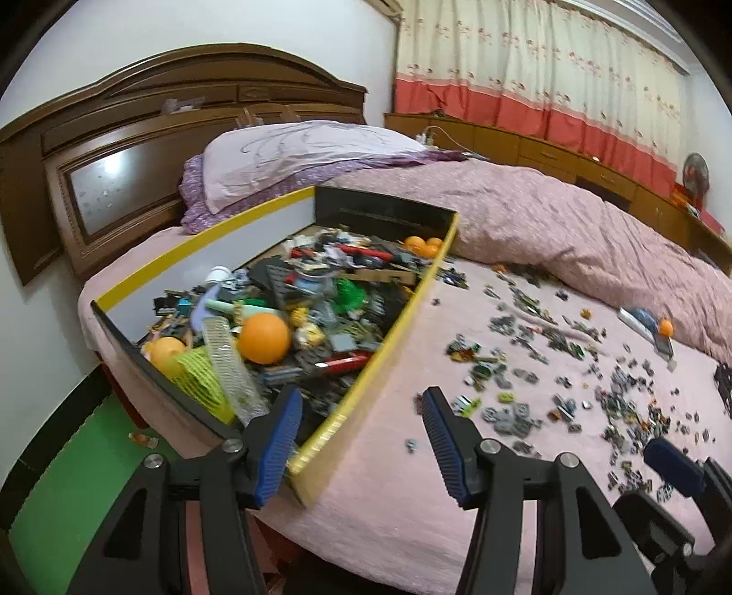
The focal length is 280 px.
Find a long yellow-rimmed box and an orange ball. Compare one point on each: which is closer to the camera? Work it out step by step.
Long yellow-rimmed box: at (403, 315), depth ≈ 22.3 cm
Orange ball: at (265, 338), depth ≈ 19.2 cm
Depths: 19.2 < 22.3
Answer: orange ball
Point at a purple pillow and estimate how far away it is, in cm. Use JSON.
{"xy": [298, 155], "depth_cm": 58.1}
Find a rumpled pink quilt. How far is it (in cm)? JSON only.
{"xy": [571, 214], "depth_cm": 48.8}
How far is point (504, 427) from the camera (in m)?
0.223
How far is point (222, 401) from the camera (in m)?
0.165
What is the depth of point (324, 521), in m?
0.171
